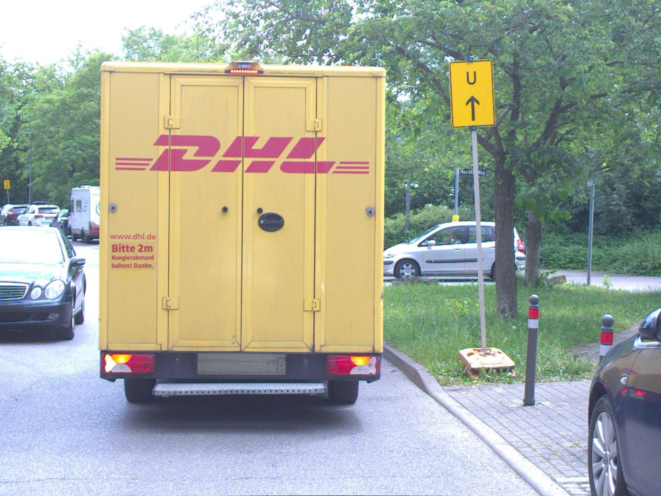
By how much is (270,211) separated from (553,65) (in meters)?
7.80

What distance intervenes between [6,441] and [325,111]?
3.20 meters

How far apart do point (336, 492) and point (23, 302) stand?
33.9ft

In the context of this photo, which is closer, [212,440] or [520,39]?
[212,440]

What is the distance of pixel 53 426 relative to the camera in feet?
34.5

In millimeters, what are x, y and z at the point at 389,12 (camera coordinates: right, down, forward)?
(727, -2898, 17515)

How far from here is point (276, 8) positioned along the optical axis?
59.9ft

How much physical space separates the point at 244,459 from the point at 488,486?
1659 mm

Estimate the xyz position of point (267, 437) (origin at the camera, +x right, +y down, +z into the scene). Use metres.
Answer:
(-0.45, 1.35, 10.15)

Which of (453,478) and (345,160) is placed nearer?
(453,478)

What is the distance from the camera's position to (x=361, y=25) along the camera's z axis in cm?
1692

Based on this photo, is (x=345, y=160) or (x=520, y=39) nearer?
(x=345, y=160)

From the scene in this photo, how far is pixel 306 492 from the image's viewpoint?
26.5ft

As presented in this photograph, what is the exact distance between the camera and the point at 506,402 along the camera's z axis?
11.8 m

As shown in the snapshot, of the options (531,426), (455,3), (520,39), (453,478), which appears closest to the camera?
(453,478)

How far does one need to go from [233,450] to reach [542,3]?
8517 millimetres

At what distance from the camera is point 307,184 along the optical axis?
10.1 meters

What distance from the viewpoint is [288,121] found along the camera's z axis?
10125 mm

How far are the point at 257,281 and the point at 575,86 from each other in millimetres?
9327

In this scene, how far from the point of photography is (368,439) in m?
10.0

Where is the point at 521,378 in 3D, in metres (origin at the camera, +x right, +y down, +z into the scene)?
(1.76, 1.19, 13.01)

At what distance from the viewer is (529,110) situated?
1806 centimetres

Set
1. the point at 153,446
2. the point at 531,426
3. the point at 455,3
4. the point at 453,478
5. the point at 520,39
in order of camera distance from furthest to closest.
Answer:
the point at 520,39
the point at 455,3
the point at 531,426
the point at 153,446
the point at 453,478
